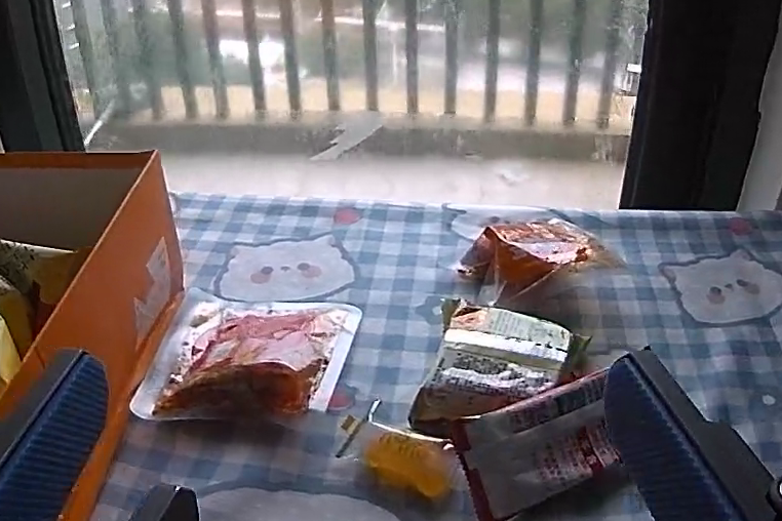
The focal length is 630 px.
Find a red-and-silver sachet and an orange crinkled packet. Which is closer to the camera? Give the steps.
Red-and-silver sachet: at (549, 452), depth ≈ 29.0 cm
Orange crinkled packet: at (534, 252), depth ≈ 41.2 cm
Comparison: 29.0 < 41.2
Closer to the camera: red-and-silver sachet
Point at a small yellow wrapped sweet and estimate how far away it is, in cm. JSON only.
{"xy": [411, 452], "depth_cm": 30.1}
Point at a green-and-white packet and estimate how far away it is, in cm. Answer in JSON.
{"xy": [503, 360], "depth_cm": 34.2}
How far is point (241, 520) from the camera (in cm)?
28.5
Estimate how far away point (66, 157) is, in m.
0.396
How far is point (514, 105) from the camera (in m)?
0.722
